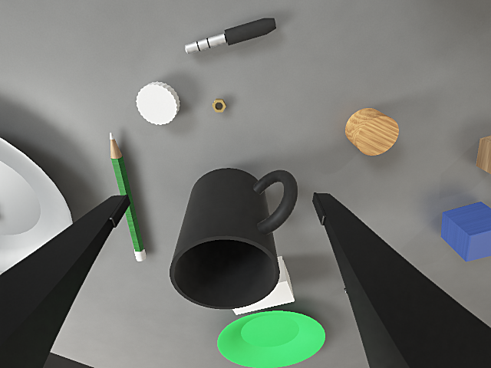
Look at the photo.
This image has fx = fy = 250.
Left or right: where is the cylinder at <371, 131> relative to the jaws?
It's right for the cylinder at <371, 131>.
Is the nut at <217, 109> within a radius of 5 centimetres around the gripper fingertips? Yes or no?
no
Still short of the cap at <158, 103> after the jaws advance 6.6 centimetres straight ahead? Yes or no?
yes
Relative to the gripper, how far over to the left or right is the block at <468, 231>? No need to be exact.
23 centimetres right to line up with the block at <468, 231>.
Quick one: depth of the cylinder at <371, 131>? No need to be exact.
19 centimetres, roughly.
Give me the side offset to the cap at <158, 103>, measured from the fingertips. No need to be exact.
Approximately 5 centimetres left.
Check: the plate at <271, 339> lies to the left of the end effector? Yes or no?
no
